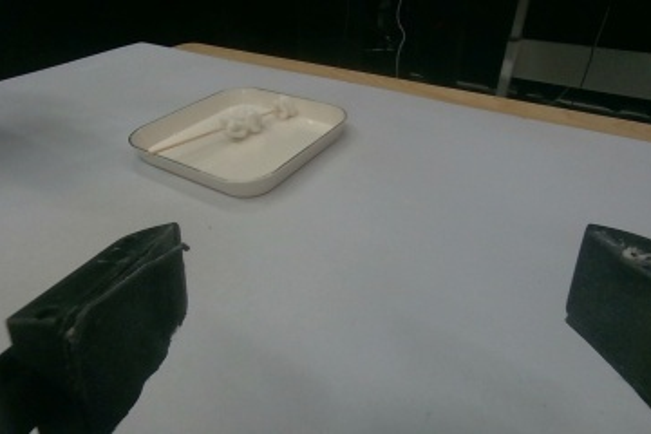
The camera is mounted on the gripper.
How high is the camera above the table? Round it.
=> It's 17 centimetres up.
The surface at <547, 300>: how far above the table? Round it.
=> Its height is 0 centimetres.
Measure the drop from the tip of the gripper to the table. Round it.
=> The tips are 9 centimetres up.
